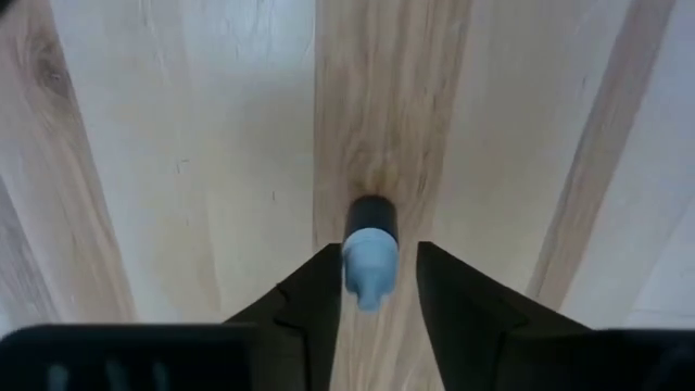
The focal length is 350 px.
**Question:** Camera distance of the white cap near [370, 249]? Answer in a sentence.
**Answer:** It's about 0.104 m away.

**Question:** how far away is the spot at [613, 183] from the camera in this shot
Answer in a sentence.
**Answer:** I'd say 0.125 m.

**Question:** Quick check: how far is the spot at [261, 316] from the white cap near [370, 249]? Tell me briefly.
**Answer:** Estimated: 0.048 m.

**Question:** what depth is the spot at [130, 96] at
Tell me briefly.
**Answer:** 0.126 m, roughly.

**Question:** What depth does the camera see the spot at [58, 129] at? Tell me briefly.
**Answer:** Looks like 0.134 m.

**Question:** What's the distance to the spot at [471, 361] from the camera position? Tell me briefly.
**Answer:** 0.069 m, roughly.

**Question:** depth from camera for the spot at [261, 316]
Tell me briefly.
**Answer:** Roughly 0.063 m.

**Question:** depth check: the spot at [193, 118] beyond the spot at [484, 354]?
**Answer:** Yes.

